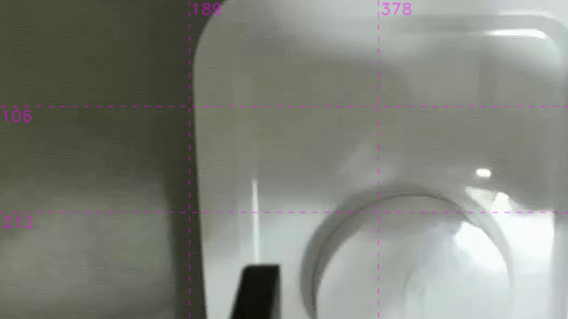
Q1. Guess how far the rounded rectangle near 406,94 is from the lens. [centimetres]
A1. 21.7 cm

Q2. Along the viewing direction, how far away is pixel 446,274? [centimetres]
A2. 20.6 cm

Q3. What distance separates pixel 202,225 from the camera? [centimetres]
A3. 22.1 cm

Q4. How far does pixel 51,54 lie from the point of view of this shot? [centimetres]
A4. 21.9 cm

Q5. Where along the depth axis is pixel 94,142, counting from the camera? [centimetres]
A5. 22.6 cm

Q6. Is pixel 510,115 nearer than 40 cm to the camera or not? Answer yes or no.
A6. yes

